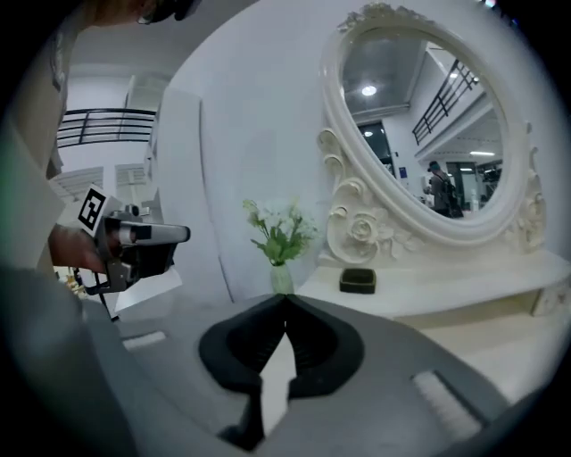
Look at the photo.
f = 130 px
Prompt: Estimate the distance between the camera and point (x=401, y=238). Give it in millimeters.
Response: 238 millimetres.

Prompt: Can you see whether point (x=314, y=222) or point (x=282, y=282) is farther from the camera?
Response: Point (x=282, y=282).

Prompt: Let me know the depth of point (x=280, y=290). Give it in millimeters.
Response: 317 millimetres.

Prompt: Checking: how far is point (x=374, y=137) from my camera right now (millimeters)?
Response: 241 millimetres.

